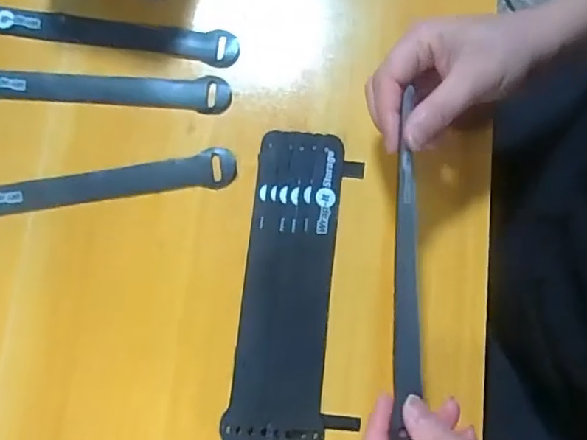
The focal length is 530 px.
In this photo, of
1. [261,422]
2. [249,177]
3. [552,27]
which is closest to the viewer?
[552,27]

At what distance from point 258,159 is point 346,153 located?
2.36 inches

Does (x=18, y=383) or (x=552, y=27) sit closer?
(x=552, y=27)

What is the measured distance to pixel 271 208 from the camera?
14.10 inches

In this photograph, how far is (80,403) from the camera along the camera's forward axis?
367 millimetres

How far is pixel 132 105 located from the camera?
0.39 metres

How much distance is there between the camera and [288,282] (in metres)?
0.35

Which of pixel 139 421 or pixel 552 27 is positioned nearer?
pixel 552 27

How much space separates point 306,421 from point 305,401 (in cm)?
1.2

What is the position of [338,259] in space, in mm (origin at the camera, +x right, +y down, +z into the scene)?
(31, 26, 354)

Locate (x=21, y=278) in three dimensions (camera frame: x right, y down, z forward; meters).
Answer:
(-0.176, 0.039, 0.385)

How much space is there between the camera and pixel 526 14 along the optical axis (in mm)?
301

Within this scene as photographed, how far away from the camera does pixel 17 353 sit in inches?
14.91

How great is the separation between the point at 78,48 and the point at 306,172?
18.5 centimetres

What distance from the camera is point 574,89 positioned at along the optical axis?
0.974 ft

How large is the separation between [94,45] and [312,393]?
28.3cm

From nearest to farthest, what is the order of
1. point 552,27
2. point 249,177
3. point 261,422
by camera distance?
point 552,27 < point 261,422 < point 249,177

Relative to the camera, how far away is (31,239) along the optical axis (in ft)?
1.26

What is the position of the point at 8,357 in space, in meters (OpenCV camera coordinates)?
(-0.181, 0.089, 0.379)

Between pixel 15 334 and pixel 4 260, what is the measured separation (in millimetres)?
49

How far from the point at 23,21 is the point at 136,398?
276 mm

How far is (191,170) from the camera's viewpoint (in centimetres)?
37.1
